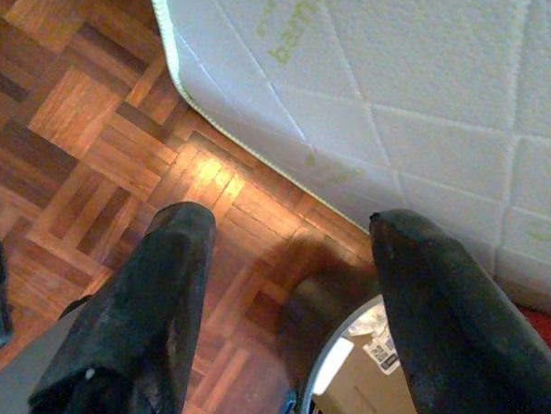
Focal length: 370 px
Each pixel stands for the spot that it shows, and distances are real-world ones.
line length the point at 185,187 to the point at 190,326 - 55.9 cm
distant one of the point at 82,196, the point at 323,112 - the point at 82,196
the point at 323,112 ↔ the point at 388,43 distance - 12.2 cm
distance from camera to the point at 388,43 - 18.8 cm
